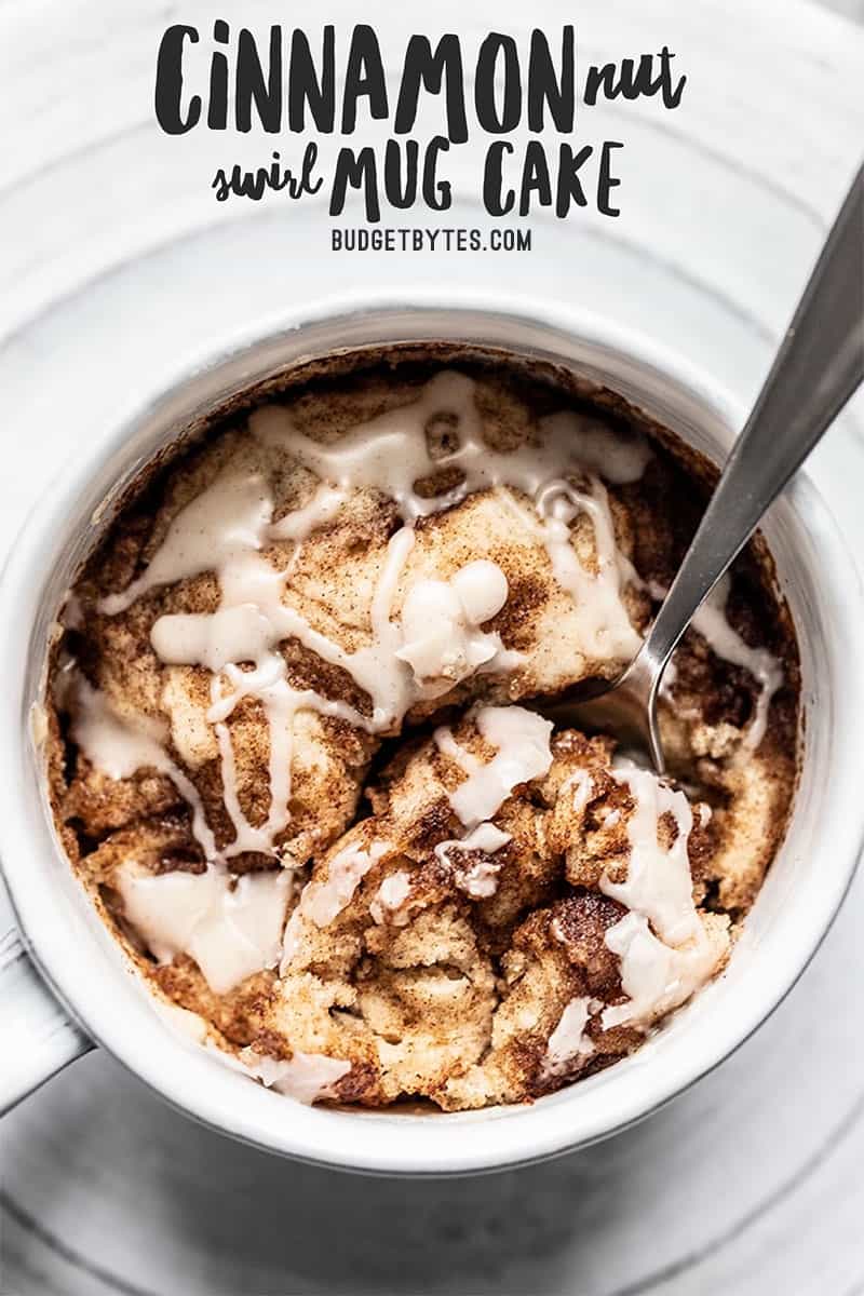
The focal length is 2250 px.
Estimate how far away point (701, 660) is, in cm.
24.6
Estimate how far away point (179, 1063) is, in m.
0.23
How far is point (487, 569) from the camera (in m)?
0.24
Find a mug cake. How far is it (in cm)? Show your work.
Location: (416, 731)
Edges: (359, 358), (473, 1104)
Span in pixels = √((473 - 359)² + (1104 - 358)²) = 755 px
Actual span ≈ 8.1 cm
Distance from the camera = focal length · actual span / span in pixels = 2250 · 8.1 / 755 = 24.1 cm
